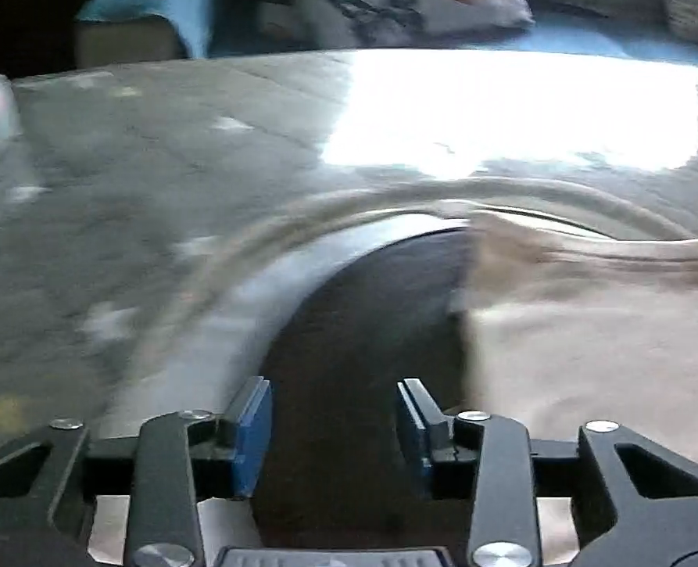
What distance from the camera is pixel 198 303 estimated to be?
9.83 inches

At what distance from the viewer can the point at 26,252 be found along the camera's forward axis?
0.892 ft

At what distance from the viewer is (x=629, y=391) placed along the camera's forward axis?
20.9 centimetres

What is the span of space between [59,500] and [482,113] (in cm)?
35.8

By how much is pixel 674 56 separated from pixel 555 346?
1522 mm

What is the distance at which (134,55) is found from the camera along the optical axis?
1.014 metres

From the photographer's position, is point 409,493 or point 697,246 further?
point 697,246

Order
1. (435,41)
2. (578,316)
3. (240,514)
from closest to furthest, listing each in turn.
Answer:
(240,514) → (578,316) → (435,41)

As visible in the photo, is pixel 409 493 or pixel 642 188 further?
pixel 642 188

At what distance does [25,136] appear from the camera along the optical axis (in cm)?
36.2

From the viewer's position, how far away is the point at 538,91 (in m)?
0.398

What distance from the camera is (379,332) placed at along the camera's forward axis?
0.240 meters

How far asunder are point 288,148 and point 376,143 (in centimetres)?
5.3

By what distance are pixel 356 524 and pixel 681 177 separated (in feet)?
0.939

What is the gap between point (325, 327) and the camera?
242 millimetres

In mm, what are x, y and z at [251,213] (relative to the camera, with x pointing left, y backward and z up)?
(50, -293, 35)

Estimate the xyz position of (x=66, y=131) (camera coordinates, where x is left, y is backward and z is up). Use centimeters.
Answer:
(19.8, -36.4, 10.5)

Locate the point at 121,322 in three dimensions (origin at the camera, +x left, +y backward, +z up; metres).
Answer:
(0.099, -0.240, -0.018)

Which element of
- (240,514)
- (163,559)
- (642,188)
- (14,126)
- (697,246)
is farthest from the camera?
(14,126)

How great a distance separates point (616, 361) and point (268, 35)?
4.194 feet

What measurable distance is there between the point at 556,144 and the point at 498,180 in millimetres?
64

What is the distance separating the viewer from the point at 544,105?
0.382m

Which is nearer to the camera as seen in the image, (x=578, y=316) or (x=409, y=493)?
(x=409, y=493)
